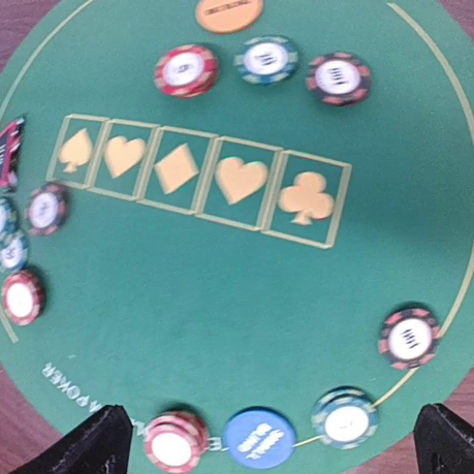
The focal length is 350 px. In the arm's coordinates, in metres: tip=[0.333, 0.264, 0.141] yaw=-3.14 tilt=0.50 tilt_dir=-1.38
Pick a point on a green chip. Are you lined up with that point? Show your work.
Green chip: at (264, 58)
Spot straight below the gripper: (293, 345)
Offset right in the picture ≈ -0.013 m
Offset up in the picture ≈ 0.191 m
Picture right, in the arm's axes = (cos(yaw), sin(yaw)) = (cos(-3.14), sin(-3.14)) = (-1.000, -0.002)
Picture up, in the arm's axes = (-sin(yaw), cos(yaw)) = (0.002, -1.000)
Move = offset right * picture right + offset up * picture up = -0.013 * (-1.000, -0.002) + 0.191 * (0.002, -1.000) = (0.013, -0.191) m
Goal = tip + move = (0.333, 0.264) + (0.013, -0.191) = (0.346, 0.073) m
Length of the move = sqrt(0.013^2 + (-0.191)^2) = 0.191 m
Lined up (within 0.02 m)? 0.191 >= 0.02, so no
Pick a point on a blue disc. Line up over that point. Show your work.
Blue disc: at (260, 438)
Spot straight below the gripper: (293, 345)
Offset right in the picture ≈ -0.022 m
Offset up in the picture ≈ -0.067 m
Picture right, in the arm's axes = (cos(yaw), sin(yaw)) = (cos(-3.14), sin(-3.14)) = (-1.000, -0.002)
Picture up, in the arm's axes = (-sin(yaw), cos(yaw)) = (0.002, -1.000)
Move = offset right * picture right + offset up * picture up = -0.022 * (-1.000, -0.002) + (-0.067) * (0.002, -1.000) = (0.022, 0.067) m
Goal = tip + move = (0.333, 0.264) + (0.022, 0.067) = (0.355, 0.331) m
Length of the move = sqrt(0.022^2 + 0.067^2) = 0.071 m
Lined up already (within 0.02 m)? 0.071 >= 0.02, so no
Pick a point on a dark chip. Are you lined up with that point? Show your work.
Dark chip: at (338, 79)
Spot straight below the gripper: (293, 345)
Offset right in the picture ≈ 0.035 m
Offset up in the picture ≈ 0.172 m
Picture right, in the arm's axes = (cos(yaw), sin(yaw)) = (cos(-3.14), sin(-3.14)) = (-1.000, -0.002)
Picture up, in the arm's axes = (-sin(yaw), cos(yaw)) = (0.002, -1.000)
Move = offset right * picture right + offset up * picture up = 0.035 * (-1.000, -0.002) + 0.172 * (0.002, -1.000) = (-0.035, -0.172) m
Goal = tip + move = (0.333, 0.264) + (-0.035, -0.172) = (0.298, 0.092) m
Length of the move = sqrt((-0.035)^2 + (-0.172)^2) = 0.176 m
Lined up (within 0.02 m)? 0.176 >= 0.02, so no
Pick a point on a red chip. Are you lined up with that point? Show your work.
Red chip: at (186, 70)
Spot straight below the gripper: (293, 345)
Offset right in the picture ≈ -0.066 m
Offset up in the picture ≈ 0.184 m
Picture right, in the arm's axes = (cos(yaw), sin(yaw)) = (cos(-3.14), sin(-3.14)) = (-1.000, -0.002)
Picture up, in the arm's axes = (-sin(yaw), cos(yaw)) = (0.002, -1.000)
Move = offset right * picture right + offset up * picture up = -0.066 * (-1.000, -0.002) + 0.184 * (0.002, -1.000) = (0.066, -0.184) m
Goal = tip + move = (0.333, 0.264) + (0.066, -0.184) = (0.399, 0.080) m
Length of the move = sqrt(0.066^2 + (-0.184)^2) = 0.195 m
Lined up (within 0.02 m)? 0.195 >= 0.02, so no
